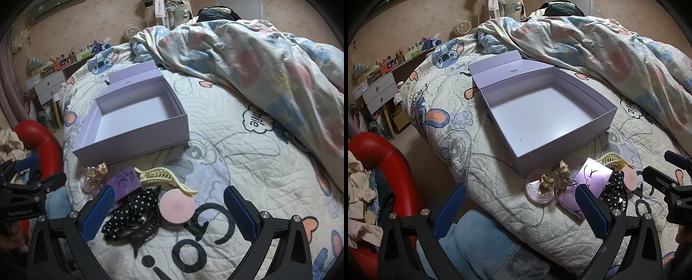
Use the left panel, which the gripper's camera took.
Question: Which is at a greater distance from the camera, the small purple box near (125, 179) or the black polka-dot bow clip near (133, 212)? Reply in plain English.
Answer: From the camera's viewpoint, the farther of the small purple box near (125, 179) and the black polka-dot bow clip near (133, 212) is the small purple box.

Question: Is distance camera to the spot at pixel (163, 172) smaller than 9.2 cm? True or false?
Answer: false

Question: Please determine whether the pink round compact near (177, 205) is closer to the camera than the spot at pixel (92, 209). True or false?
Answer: false

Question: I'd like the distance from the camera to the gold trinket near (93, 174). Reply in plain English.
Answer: The range from the camera to the gold trinket near (93, 174) is 21.0 cm.

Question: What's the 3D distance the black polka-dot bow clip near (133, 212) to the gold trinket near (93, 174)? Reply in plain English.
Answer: The distance of the black polka-dot bow clip near (133, 212) from the gold trinket near (93, 174) is about 11.3 cm.

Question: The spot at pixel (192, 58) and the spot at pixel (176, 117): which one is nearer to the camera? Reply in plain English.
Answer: Between the spot at pixel (192, 58) and the spot at pixel (176, 117), the one closer to the camera is the spot at pixel (176, 117).

